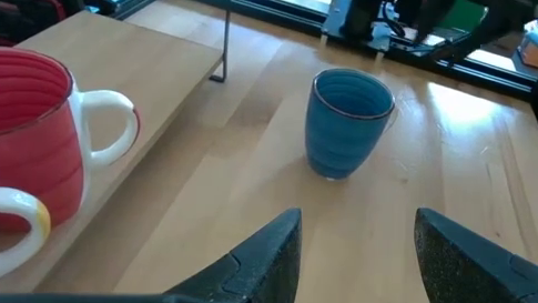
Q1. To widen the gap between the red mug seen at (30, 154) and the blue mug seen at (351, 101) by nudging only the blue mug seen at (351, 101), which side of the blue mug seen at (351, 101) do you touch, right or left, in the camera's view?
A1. Left

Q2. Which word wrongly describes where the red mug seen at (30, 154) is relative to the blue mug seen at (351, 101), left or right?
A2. Right

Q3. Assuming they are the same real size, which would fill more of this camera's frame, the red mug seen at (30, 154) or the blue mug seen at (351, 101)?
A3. The red mug

